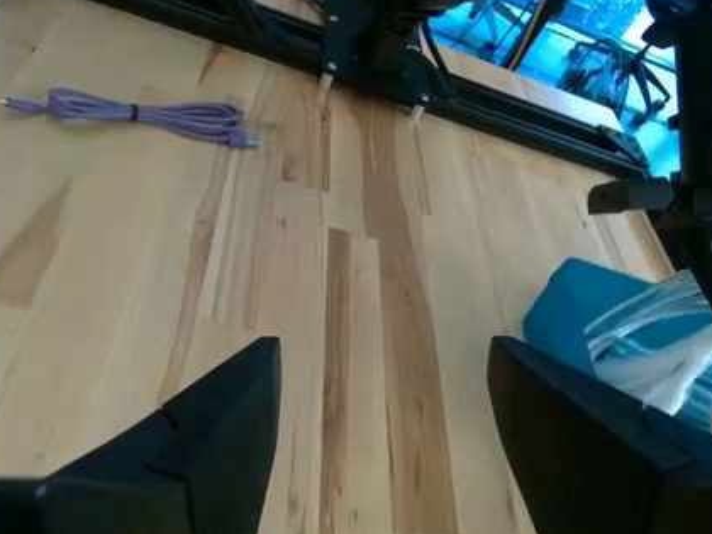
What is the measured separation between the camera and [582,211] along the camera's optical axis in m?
0.612

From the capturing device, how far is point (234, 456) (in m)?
0.074

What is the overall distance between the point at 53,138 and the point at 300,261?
20.1cm

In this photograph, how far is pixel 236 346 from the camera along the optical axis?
1.130 feet

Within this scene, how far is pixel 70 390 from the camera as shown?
28.9cm

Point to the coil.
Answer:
(670, 356)

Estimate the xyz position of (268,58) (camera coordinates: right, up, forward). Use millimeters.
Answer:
(-90, 215, 561)

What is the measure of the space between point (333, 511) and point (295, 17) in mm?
508

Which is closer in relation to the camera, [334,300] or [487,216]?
[334,300]

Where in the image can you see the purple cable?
(136, 114)

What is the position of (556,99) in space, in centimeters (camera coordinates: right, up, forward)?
(27.7, 23.2, 76.4)

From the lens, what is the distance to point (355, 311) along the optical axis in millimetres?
399

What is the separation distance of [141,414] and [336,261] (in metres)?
0.183

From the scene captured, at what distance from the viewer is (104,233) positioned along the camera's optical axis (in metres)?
0.358

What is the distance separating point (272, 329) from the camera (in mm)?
362

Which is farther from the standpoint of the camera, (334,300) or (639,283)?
(639,283)

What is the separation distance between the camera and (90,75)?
1.464 ft

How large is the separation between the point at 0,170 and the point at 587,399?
0.398 meters

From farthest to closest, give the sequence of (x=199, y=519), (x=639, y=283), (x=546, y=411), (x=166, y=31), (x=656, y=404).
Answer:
(x=166, y=31), (x=639, y=283), (x=656, y=404), (x=546, y=411), (x=199, y=519)
